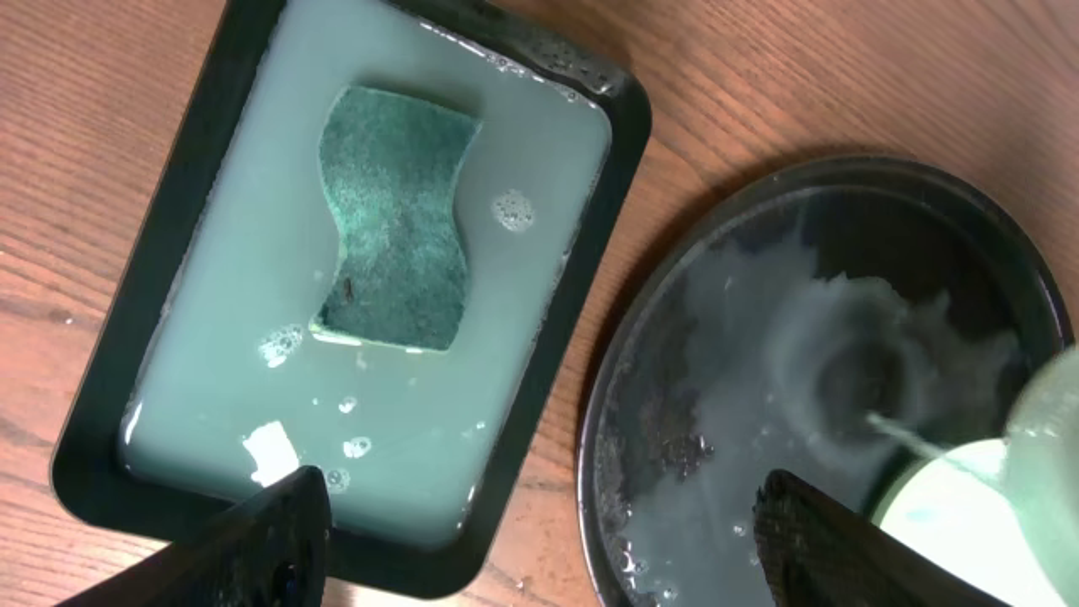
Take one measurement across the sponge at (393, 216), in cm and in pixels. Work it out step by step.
Actual span ≈ 11.2 cm
Edges: (387, 340), (399, 95)
Span in the image = sqrt((399 - 387)^2 + (340 - 95)^2) = 245 px
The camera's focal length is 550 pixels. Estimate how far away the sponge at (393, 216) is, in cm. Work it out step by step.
Distance from the camera = focal length * actual span / span in the image = 550 * 11.2 / 245 = 25.1 cm
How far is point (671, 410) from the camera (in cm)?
32.2
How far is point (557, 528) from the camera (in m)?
0.32
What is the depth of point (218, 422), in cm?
26.2
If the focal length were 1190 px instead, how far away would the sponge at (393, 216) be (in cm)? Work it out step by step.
Distance from the camera = focal length * actual span / span in the image = 1190 * 11.2 / 245 = 54.4 cm
